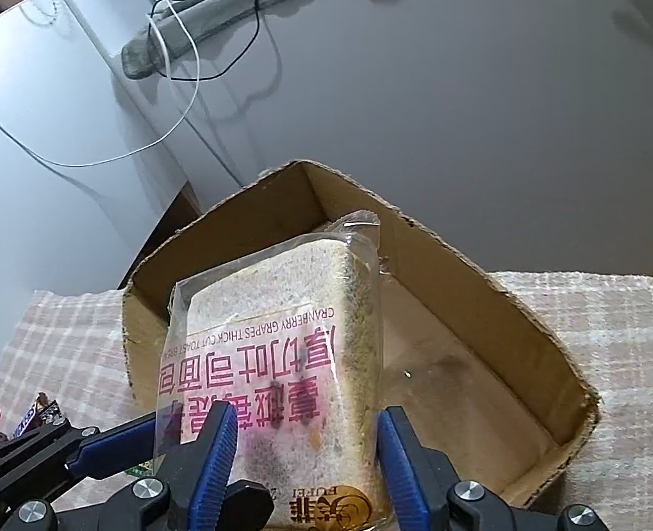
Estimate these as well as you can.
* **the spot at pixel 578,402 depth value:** 12 cm
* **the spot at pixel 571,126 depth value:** 48 cm
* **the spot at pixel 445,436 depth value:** 18 cm
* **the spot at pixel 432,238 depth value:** 19 cm
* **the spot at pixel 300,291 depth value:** 14 cm
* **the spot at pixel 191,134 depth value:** 69 cm
